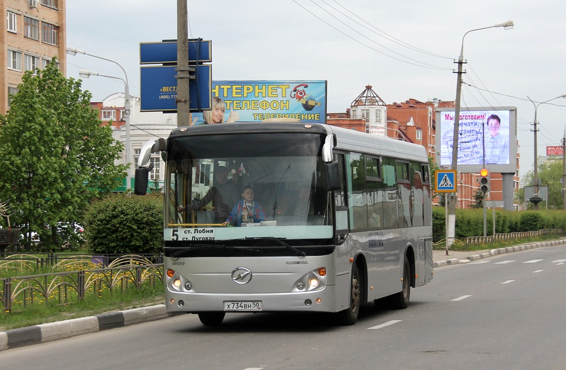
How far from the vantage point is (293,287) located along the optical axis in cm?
1094

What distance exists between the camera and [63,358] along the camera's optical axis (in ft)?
30.7

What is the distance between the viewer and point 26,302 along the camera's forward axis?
40.3 feet

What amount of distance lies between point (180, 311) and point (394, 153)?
5.10 meters

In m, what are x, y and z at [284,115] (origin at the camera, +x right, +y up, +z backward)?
(0.10, 3.66, -45.69)

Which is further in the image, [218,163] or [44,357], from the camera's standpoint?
[218,163]

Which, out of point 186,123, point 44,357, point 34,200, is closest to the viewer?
point 44,357

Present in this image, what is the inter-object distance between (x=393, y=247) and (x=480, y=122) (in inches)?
2025

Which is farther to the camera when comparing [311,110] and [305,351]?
[311,110]

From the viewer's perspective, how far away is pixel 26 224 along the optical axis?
3150cm

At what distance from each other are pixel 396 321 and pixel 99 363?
5287mm

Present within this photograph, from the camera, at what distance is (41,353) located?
977 centimetres

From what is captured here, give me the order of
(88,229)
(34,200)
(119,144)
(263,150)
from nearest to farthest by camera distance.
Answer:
(263,150), (88,229), (34,200), (119,144)

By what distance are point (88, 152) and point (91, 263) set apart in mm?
19712

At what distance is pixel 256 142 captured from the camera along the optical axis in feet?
37.1

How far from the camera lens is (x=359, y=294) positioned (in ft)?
40.8

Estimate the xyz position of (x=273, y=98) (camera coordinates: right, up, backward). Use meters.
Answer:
(-0.50, 4.57, -45.91)

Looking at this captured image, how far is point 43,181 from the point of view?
31.2 m

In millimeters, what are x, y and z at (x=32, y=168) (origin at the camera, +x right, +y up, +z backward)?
(-8979, 592, -30984)

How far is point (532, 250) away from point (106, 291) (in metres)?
34.7

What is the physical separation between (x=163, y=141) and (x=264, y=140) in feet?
4.60

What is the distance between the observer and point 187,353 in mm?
9586

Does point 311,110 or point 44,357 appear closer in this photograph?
point 44,357
